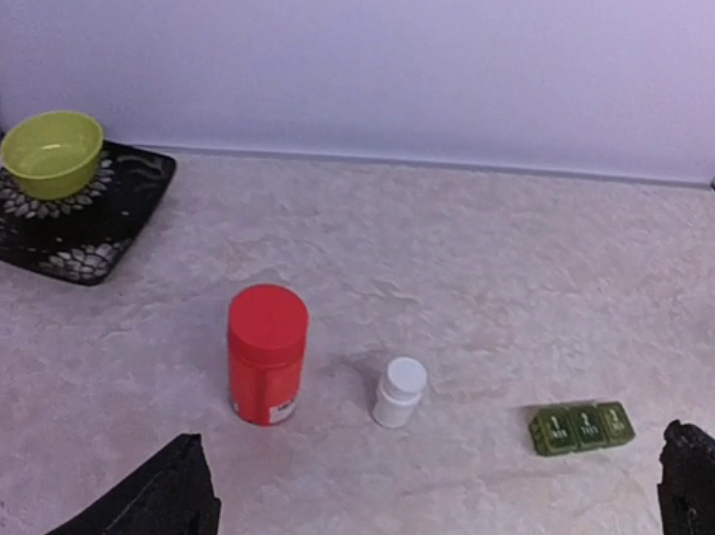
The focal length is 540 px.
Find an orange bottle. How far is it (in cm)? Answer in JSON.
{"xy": [268, 315], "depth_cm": 31.5}
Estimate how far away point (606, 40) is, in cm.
67.0
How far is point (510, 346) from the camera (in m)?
0.488
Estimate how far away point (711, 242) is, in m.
0.741
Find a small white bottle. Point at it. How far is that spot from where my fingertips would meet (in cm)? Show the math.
Where the fingertips would meet: at (435, 465), depth ≈ 9.4 cm
Small white bottle: at (402, 383), depth ≈ 36.2 cm
Ahead = object depth − fingertip depth = 36.2 − 9.4 = 26.8 cm
Right of the fingertips ≈ -2.0 cm
Down from the fingertips ≈ 7.7 cm
Distance = √(ahead² + right² + down²) = √(26.8² + (-2.0)² + 7.7²) = 28.0 cm
